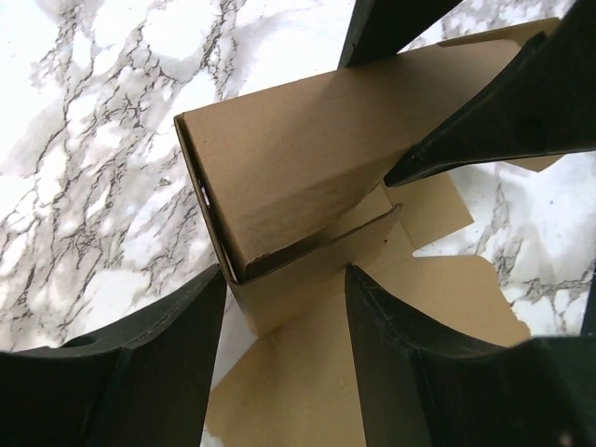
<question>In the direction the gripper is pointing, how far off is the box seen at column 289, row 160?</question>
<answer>0.9 cm</answer>
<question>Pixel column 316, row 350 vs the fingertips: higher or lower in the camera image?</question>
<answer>lower</answer>
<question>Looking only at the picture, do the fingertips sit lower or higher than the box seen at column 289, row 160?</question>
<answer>lower</answer>
